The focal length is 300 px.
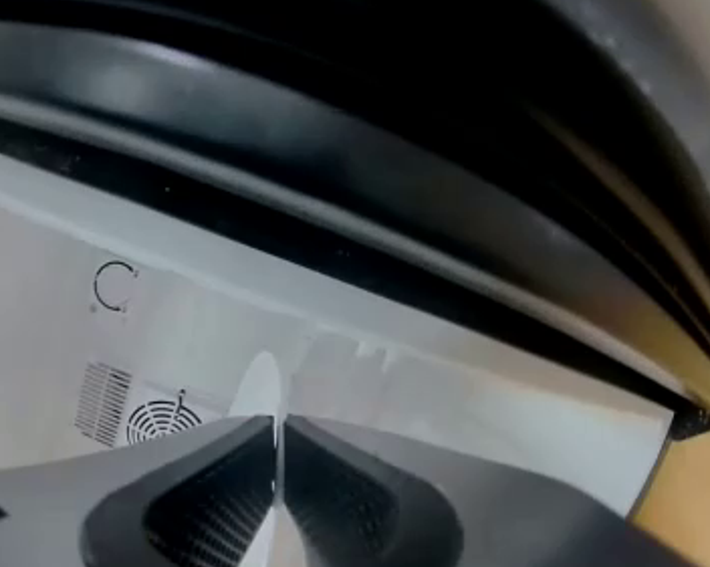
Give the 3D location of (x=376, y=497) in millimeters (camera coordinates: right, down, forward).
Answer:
(6, 42, 55)

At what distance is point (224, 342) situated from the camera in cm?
24.7

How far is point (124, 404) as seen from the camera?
8.64 inches

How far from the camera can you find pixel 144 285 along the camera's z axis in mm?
220

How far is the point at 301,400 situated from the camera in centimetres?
26.3

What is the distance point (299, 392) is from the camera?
26.3 cm

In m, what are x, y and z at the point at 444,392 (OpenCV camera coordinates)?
(0.086, 0.101, 0.284)

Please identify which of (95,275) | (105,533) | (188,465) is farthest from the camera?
(95,275)

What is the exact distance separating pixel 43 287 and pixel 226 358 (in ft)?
0.616

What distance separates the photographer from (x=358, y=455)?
65mm

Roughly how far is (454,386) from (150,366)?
0.914 feet

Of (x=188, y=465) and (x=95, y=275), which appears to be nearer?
(x=188, y=465)

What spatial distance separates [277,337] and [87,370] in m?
0.184

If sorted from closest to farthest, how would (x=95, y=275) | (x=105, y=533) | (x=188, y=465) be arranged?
(x=105, y=533)
(x=188, y=465)
(x=95, y=275)

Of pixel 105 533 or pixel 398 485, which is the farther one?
pixel 398 485

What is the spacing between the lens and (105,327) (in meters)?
0.211

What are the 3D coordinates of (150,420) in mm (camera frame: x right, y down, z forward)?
(-176, 127, 220)

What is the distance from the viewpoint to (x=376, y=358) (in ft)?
0.905

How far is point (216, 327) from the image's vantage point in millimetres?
244

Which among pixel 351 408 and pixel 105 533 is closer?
pixel 105 533

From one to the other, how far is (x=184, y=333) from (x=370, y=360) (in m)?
0.166

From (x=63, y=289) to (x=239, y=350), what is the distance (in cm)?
17.3

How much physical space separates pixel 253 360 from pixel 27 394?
0.239 metres
